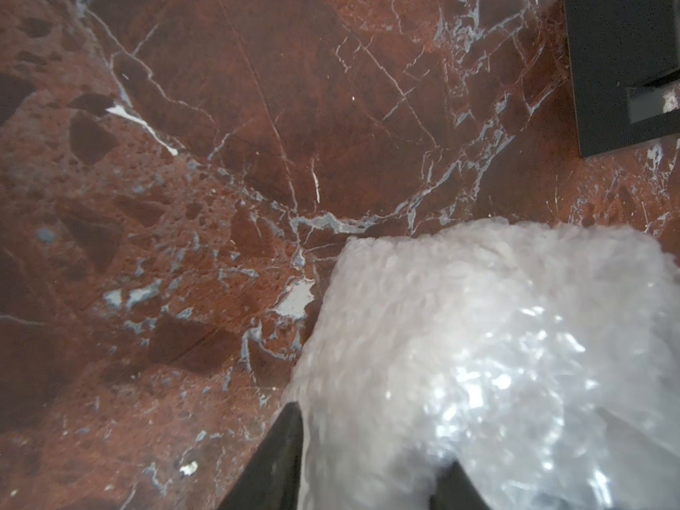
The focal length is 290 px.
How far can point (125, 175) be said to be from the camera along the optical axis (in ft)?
0.391

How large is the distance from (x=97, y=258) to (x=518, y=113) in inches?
9.62

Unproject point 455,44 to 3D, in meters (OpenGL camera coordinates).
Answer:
(0.071, 0.120, -0.174)

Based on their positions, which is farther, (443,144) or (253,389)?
(443,144)

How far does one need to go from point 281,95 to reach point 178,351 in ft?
0.380

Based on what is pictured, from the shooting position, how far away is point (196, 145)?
0.127 m

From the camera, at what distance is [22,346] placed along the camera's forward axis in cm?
11.0

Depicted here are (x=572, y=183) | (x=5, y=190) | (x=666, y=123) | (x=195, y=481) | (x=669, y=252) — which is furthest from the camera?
(x=669, y=252)

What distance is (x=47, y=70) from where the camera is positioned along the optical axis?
11.1 centimetres

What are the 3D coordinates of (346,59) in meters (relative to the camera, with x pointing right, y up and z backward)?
(0.004, 0.094, -0.150)

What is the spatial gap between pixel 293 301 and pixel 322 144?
74mm

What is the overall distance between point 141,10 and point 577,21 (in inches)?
10.77

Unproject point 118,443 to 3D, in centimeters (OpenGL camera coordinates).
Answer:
(-8.6, -6.9, -11.9)

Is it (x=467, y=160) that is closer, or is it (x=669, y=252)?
(x=467, y=160)

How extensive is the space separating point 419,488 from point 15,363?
0.139 meters

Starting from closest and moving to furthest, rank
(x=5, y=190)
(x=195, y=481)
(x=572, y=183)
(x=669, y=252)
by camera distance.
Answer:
1. (x=5, y=190)
2. (x=195, y=481)
3. (x=572, y=183)
4. (x=669, y=252)

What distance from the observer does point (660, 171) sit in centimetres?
25.6

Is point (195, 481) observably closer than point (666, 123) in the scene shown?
Yes

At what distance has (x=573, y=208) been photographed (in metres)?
0.213

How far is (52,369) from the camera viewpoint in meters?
0.113

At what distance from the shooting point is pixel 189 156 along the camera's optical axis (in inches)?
4.98

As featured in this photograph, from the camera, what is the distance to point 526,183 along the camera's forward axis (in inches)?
7.71

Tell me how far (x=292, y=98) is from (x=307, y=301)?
0.301ft
